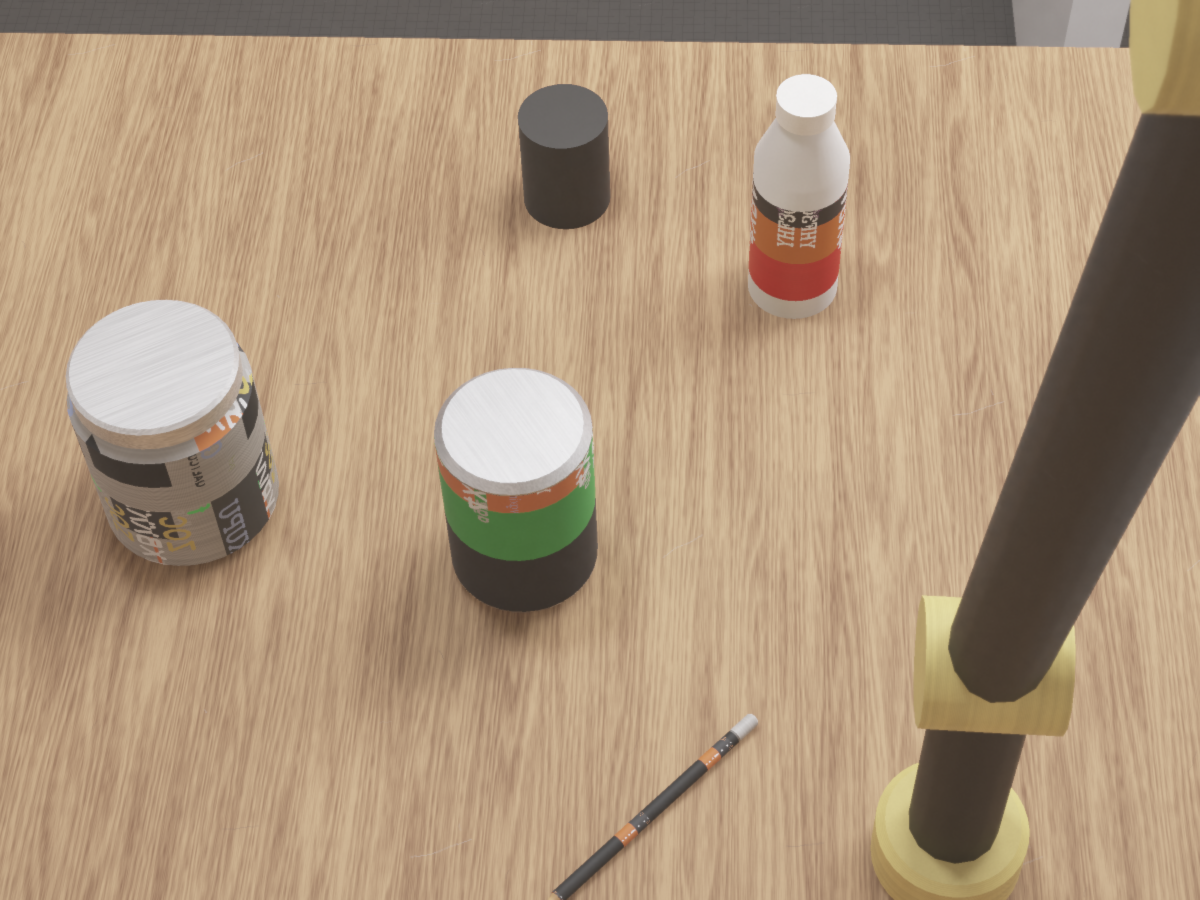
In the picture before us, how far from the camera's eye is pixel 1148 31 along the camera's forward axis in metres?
0.411

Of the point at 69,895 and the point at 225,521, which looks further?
the point at 225,521

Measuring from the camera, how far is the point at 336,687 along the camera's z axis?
1031mm

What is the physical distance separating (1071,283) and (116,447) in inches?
20.71

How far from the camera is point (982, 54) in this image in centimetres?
127.9

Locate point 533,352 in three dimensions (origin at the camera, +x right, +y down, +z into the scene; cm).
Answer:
(-3.6, -5.3, 115.1)

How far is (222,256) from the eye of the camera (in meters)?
1.198

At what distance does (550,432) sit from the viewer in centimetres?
98.2

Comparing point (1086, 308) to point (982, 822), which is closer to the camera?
point (1086, 308)

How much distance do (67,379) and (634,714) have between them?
314 mm

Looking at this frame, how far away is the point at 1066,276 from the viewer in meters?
1.174

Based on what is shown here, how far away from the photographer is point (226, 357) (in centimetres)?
100.8

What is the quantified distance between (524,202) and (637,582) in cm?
26.5

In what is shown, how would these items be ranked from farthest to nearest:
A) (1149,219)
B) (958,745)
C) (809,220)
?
1. (809,220)
2. (958,745)
3. (1149,219)

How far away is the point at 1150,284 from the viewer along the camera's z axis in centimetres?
48.8

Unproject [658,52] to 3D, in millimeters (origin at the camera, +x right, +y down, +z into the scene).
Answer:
(36, -241, 1287)

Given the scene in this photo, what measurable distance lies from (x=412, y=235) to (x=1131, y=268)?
75.4cm
